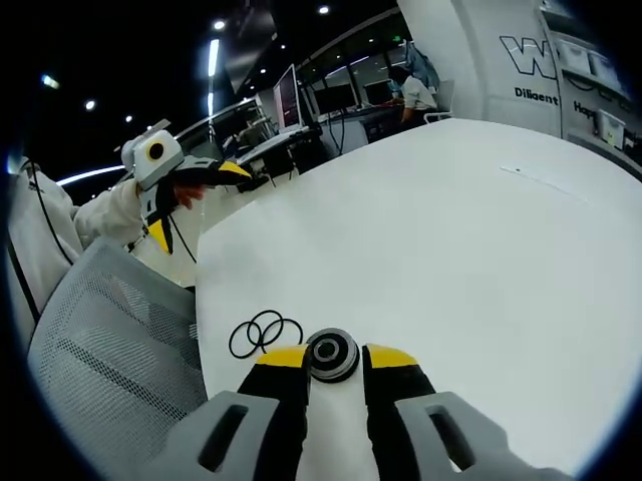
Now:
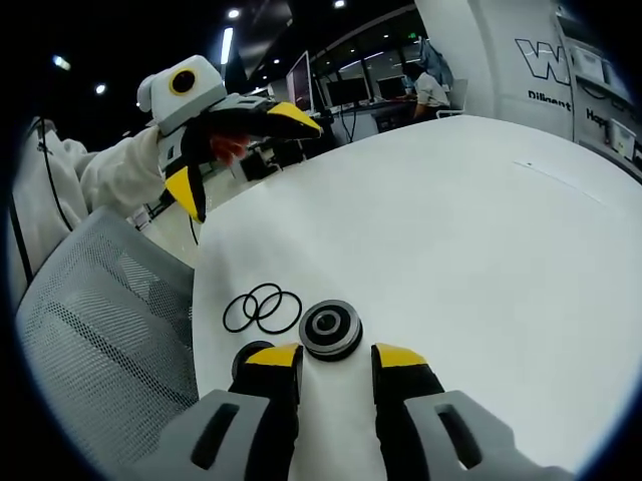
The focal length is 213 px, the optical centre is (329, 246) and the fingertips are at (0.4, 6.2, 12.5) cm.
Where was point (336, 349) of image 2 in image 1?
[336, 374]
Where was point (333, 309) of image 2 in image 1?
[332, 337]
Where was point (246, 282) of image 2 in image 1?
[247, 306]
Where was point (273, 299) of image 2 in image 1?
[275, 326]
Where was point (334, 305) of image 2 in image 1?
[333, 333]
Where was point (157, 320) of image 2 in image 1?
[165, 347]
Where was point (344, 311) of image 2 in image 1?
[342, 339]
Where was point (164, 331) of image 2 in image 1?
[172, 357]
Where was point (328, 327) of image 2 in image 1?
[328, 354]
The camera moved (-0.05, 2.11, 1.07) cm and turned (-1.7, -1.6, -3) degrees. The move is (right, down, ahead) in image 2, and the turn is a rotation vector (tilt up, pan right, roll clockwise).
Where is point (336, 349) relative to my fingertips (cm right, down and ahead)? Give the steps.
In image 1: (336, 374)
Lens distortion: too large to triangulate
Depth ~ 12.3 cm
Right of the camera ~ 0.4 cm
Down from the camera ~ 6.5 cm
From the fingertips = (right, down, depth) - fingertips = (0.4, 6.5, 12.3) - (0.4, 6.2, 12.5) = (0.0, 0.3, -0.2) cm
Between the fingers? yes
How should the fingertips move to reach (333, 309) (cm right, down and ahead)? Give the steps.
In image 1: (332, 337)
Lens distortion: too large to triangulate
Depth ~ 14.2 cm
Right of the camera = (x - centre x) * depth / focal length = (333 - 329) * 14.2 / 213 = 0.3 cm
Down from the camera = (y - centre y) * depth / focal length = (309 - 246) * 14.2 / 213 = 4.2 cm
From the fingertips = (right, down, depth) - fingertips = (0.3, 4.2, 14.2) - (0.4, 6.2, 12.5) = (-0.1, -2.0, 1.7) cm
Between the fingers? no
